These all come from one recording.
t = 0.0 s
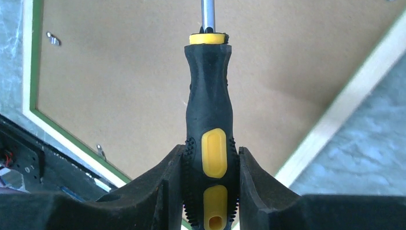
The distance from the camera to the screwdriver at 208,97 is 4 inches.
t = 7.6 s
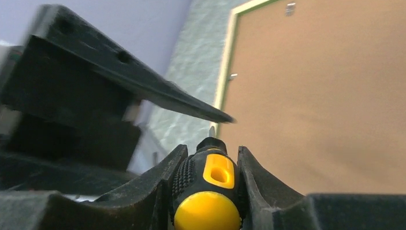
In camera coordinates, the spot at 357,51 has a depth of 10 inches.
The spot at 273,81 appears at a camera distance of 14 inches.
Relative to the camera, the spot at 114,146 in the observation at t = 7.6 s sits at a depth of 8 inches.
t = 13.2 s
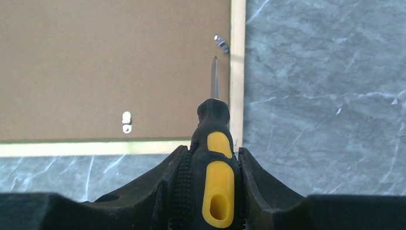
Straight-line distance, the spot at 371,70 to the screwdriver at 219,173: 11 inches.
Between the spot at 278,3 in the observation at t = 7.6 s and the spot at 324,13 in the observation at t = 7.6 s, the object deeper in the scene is the spot at 278,3 in the observation at t = 7.6 s.
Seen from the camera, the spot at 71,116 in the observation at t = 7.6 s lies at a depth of 6 inches.
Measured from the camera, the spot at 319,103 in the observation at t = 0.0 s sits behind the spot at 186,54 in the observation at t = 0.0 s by 3 inches.
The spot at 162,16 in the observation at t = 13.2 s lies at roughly 10 inches from the camera.
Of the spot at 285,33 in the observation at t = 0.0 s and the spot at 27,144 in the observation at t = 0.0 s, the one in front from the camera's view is the spot at 285,33 in the observation at t = 0.0 s.
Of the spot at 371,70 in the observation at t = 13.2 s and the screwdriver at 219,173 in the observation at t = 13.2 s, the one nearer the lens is the screwdriver at 219,173 in the observation at t = 13.2 s.
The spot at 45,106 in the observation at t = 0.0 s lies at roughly 14 inches from the camera.
